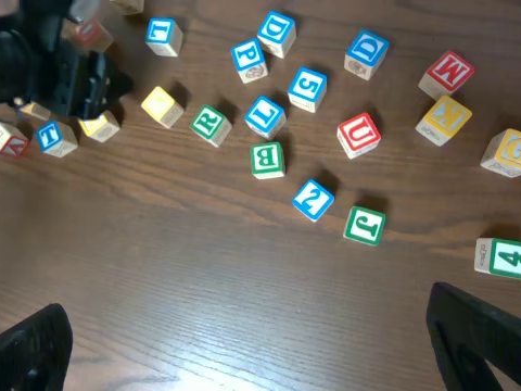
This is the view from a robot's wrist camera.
Question: Quick one: tapping the block at column 513, row 151 to move it farther from the green-framed cube at column 364, row 228. right or left side, as seen in the image?
Answer: left

Question: Mirror this picture across its horizontal midline: is the block at column 513, row 151 now right or left of centre?
Answer: right

Question: A scanner reads this picture one horizontal line at a time, beginning with the bottom line. Which of the green-framed cube at column 364, row 228 or the block at column 513, row 151 does it reach first?
Answer: the green-framed cube

Question: To back away from the green-framed cube at column 364, row 228, should the gripper move toward the right or left side of the image?
Answer: left

